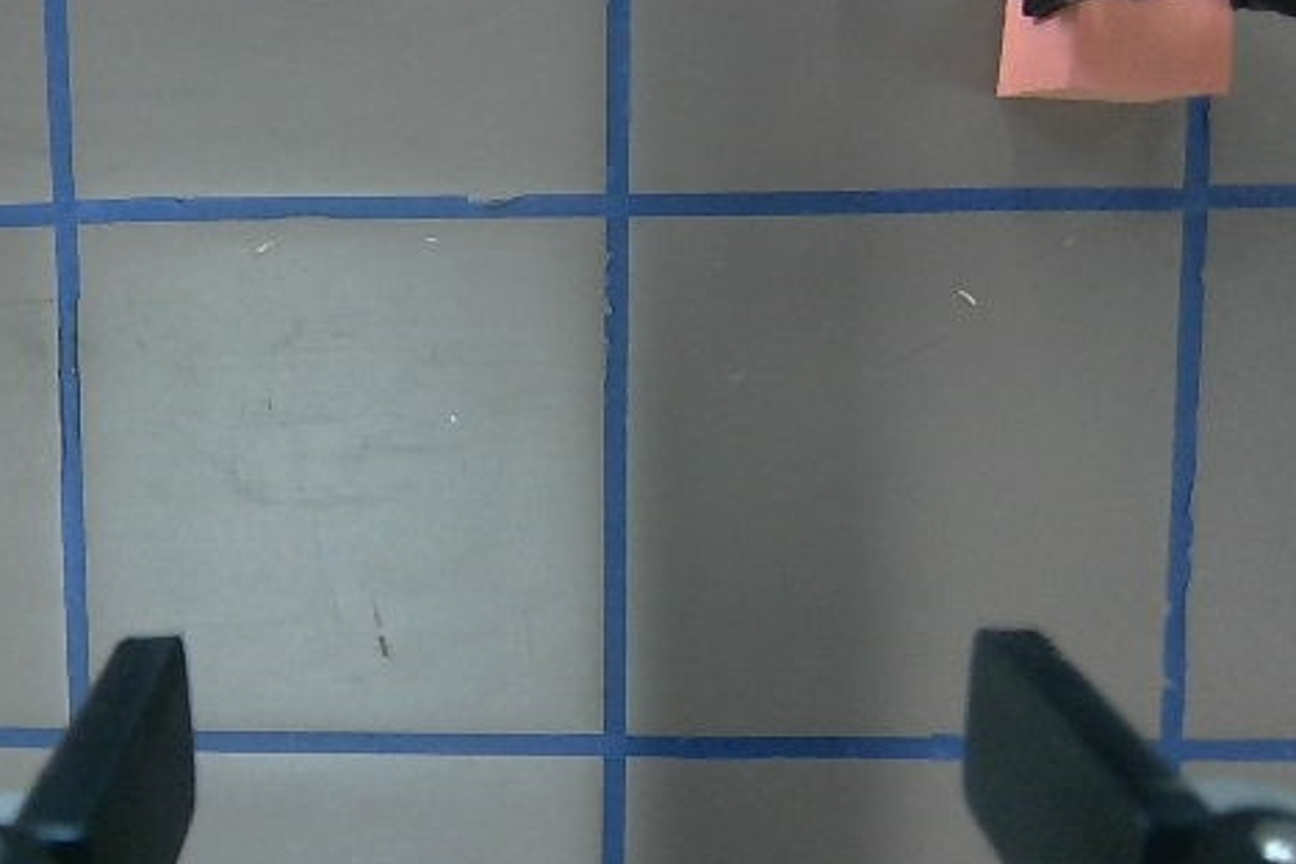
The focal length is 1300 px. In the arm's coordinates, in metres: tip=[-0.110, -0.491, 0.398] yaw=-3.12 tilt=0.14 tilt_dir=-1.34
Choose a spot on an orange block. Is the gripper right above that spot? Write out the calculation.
Orange block: at (1117, 51)
Spot straight below the gripper: (563, 365)
Error right in the picture ≈ 0.205 m
Error up in the picture ≈ 0.119 m
Picture right, in the arm's axes = (cos(yaw), sin(yaw)) = (cos(-3.12), sin(-3.12)) = (-1.000, -0.022)
Picture up, in the arm's axes = (-sin(yaw), cos(yaw)) = (0.022, -1.000)
Move = error right × picture right + error up × picture up = 0.205 × (-1.000, -0.022) + 0.119 × (0.022, -1.000) = (-0.202, -0.124) m
Goal = tip + move = (-0.110, -0.491) + (-0.202, -0.124) = (-0.312, -0.615) m
Distance to move = √((-0.202)² + (-0.124)²) = 0.237 m
Lined up (within 0.02 m)? 0.237 ≥ 0.02, so no
